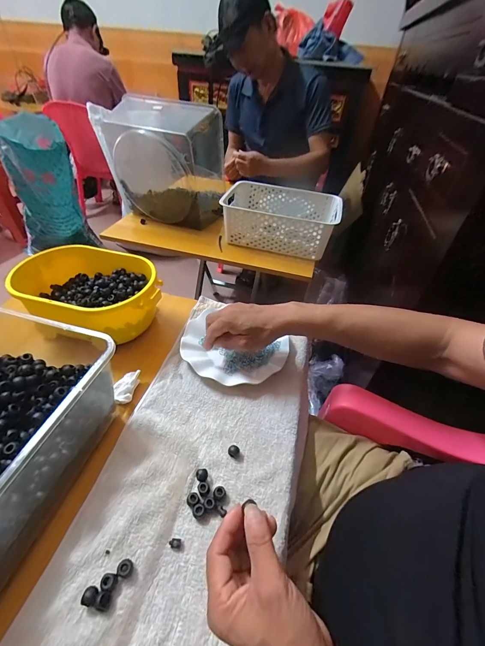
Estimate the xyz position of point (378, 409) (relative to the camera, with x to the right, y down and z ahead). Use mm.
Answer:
(216, 137, 459)

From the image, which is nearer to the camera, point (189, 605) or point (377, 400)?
point (189, 605)

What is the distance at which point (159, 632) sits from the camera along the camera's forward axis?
0.27 metres

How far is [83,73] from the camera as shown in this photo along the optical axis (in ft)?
4.94

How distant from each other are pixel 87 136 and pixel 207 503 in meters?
1.98

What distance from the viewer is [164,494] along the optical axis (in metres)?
0.35

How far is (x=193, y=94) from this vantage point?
1515 millimetres

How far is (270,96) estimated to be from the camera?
112.6 cm

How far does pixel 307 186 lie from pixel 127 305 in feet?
3.71

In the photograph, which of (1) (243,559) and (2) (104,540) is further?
(2) (104,540)

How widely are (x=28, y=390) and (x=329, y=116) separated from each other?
63.07 inches

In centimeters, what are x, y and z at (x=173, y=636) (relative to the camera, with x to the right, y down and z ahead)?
(-6.4, 28.8, 26.6)

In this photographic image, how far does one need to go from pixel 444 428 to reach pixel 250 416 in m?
0.31

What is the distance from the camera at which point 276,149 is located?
1.44 m

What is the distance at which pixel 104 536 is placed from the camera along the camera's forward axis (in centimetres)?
31.4

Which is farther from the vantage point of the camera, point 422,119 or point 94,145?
point 94,145

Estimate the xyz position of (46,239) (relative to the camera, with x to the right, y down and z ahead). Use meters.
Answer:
(-0.978, -0.416, 1.443)

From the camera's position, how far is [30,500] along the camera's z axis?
0.29 m

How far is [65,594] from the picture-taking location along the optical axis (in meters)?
0.28

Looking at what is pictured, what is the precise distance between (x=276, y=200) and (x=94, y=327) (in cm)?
67.0

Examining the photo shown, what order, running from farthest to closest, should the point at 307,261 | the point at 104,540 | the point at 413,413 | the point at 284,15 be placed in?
the point at 284,15 → the point at 307,261 → the point at 413,413 → the point at 104,540

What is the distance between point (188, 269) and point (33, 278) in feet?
3.47

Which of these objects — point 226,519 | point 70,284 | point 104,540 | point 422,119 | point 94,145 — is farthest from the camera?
point 94,145
